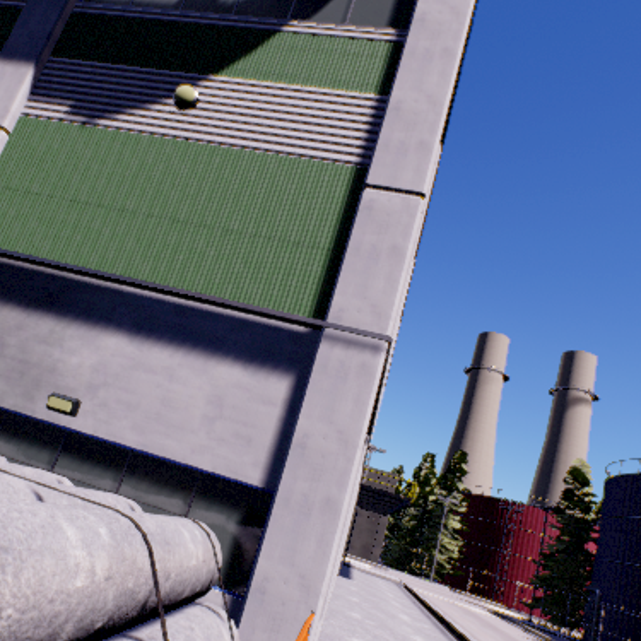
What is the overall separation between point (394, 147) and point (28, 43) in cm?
786

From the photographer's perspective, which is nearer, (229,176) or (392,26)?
(229,176)

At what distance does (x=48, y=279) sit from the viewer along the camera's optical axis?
29.8 feet

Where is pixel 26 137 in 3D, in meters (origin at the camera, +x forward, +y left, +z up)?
(10.26, 5.77, 3.56)

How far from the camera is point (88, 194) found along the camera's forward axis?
381 inches

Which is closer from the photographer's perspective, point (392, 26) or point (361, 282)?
point (361, 282)

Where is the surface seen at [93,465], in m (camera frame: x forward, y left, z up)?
(7.98, 3.54, -2.26)

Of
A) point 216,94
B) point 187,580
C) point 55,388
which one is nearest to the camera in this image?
point 187,580

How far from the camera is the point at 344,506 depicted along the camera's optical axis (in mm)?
7346

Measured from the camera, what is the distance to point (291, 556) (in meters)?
7.11

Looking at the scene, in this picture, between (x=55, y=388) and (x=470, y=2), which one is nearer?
(x=55, y=388)

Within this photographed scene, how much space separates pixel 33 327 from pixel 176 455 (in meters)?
3.45

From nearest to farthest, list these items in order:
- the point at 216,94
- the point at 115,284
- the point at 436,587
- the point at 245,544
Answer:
the point at 245,544
the point at 115,284
the point at 216,94
the point at 436,587

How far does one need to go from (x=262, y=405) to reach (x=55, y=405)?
3.23 meters

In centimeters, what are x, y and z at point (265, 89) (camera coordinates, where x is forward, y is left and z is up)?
(1030, 107, 422)

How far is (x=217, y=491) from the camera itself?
7.78 meters

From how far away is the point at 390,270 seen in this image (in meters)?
8.58

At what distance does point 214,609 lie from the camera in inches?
255

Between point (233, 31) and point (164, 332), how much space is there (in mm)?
6278

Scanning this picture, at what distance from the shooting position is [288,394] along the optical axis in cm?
815

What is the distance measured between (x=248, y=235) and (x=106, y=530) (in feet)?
20.2

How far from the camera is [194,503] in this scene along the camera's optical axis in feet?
25.4

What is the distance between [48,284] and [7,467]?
13.2 ft
